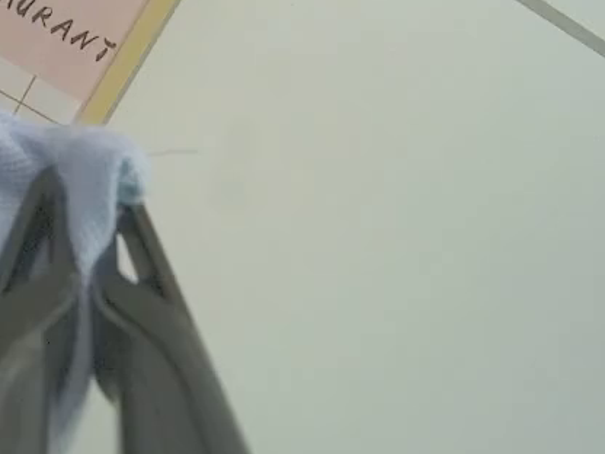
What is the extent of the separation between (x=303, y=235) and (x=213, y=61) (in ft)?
0.75

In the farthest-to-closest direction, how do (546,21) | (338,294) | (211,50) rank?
(338,294) > (546,21) > (211,50)

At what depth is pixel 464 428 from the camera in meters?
1.03

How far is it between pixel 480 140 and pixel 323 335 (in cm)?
28.2

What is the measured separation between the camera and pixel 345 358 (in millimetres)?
948

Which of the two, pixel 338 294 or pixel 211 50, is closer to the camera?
pixel 211 50

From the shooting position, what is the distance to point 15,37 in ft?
1.81

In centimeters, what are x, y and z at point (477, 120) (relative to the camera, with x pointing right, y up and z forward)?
(18.0, 11.7, 85.8)

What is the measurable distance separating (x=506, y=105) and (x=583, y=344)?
13.02 inches

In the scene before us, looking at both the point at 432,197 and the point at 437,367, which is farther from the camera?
the point at 437,367

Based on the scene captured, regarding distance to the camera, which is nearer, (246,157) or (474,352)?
(246,157)

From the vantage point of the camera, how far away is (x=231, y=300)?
34.49 inches

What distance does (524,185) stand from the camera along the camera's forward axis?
0.91 meters

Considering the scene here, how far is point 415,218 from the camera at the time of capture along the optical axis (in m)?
0.89

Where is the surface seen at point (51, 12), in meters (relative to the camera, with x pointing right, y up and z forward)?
(-0.200, 0.177, 0.562)

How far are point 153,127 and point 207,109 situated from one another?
60mm

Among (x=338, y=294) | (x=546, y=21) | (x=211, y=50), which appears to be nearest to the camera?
(x=211, y=50)

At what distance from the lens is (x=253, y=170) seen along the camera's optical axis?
0.81m

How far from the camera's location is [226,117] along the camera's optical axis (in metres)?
0.78

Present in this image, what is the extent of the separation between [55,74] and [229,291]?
374mm

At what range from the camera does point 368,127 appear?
2.715ft

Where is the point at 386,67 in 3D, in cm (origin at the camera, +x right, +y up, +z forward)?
(8.6, 16.7, 80.2)

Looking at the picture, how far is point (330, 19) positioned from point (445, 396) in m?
0.49
